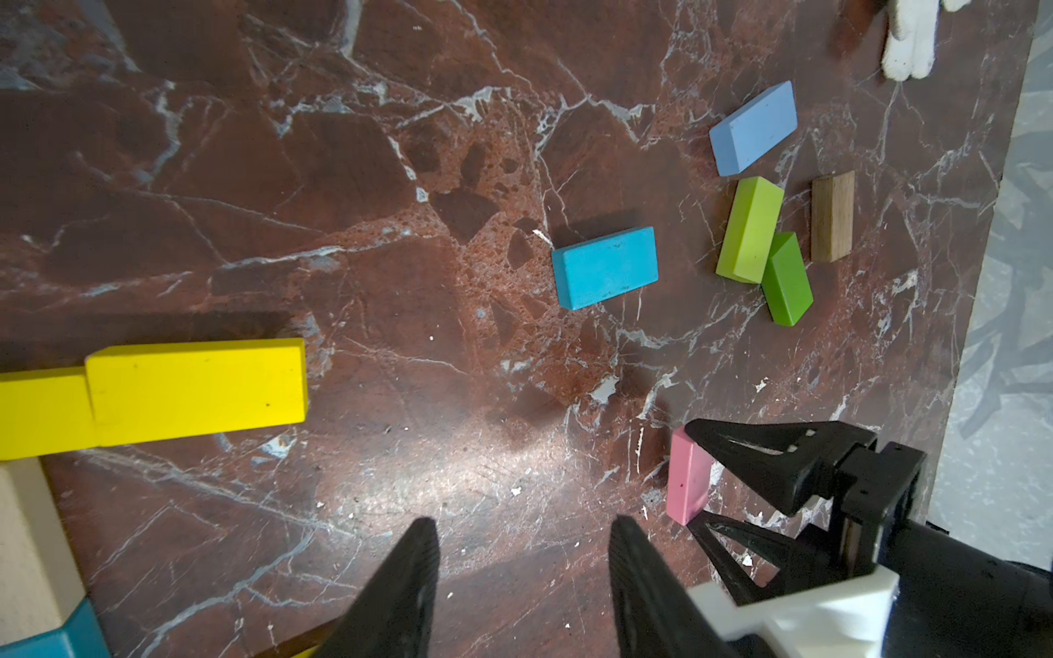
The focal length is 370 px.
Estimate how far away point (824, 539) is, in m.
0.171
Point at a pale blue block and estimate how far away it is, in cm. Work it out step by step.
Location: (762, 124)
Edge pixels: (715, 158), (794, 101)
Apparent size = sqrt((794 - 715)^2 + (158 - 101)^2) = 97 px
Real size: about 6.4 cm
Distance = focal length * real size / apparent size = 370 * 6.4 / 97 = 24.4 cm
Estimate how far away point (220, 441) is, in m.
0.151
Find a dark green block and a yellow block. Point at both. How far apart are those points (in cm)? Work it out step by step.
Dark green block: pixel (787, 291), depth: about 27.0 cm
Yellow block: pixel (184, 389), depth: about 13.1 cm
Offset in the image plane: about 31.7 cm
Depth offset = 27.0 - 13.1 = 13.9 cm
Total distance = sqrt(offset in the image plane^2 + depth offset^2) = sqrt(31.7^2 + 13.9^2) = 34.6 cm
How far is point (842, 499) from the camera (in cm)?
16.8
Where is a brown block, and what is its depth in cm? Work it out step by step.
Location: (831, 188)
Edge pixels: (812, 216), (853, 217)
Apparent size = sqrt((853 - 812)^2 + (217 - 216)^2) = 41 px
Real size: about 3.3 cm
Distance = focal length * real size / apparent size = 370 * 3.3 / 41 = 29.8 cm
